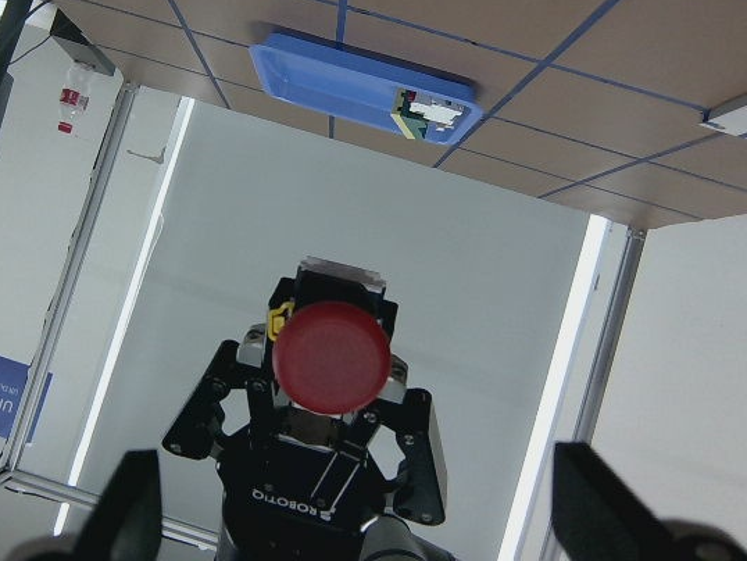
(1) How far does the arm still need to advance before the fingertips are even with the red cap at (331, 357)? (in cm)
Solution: 5.7 cm
